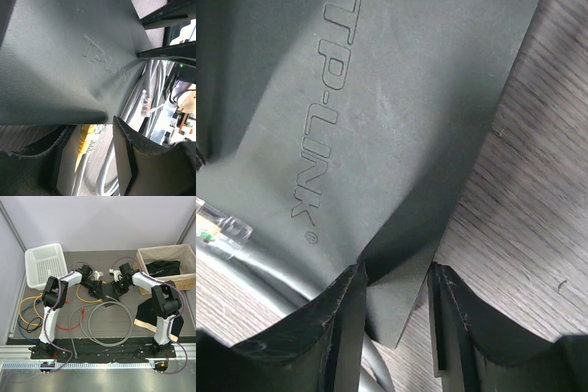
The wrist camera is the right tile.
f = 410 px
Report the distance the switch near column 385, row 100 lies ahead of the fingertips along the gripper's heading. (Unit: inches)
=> 0.9 inches along the approach axis.
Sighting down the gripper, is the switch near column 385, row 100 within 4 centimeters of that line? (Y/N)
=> N.
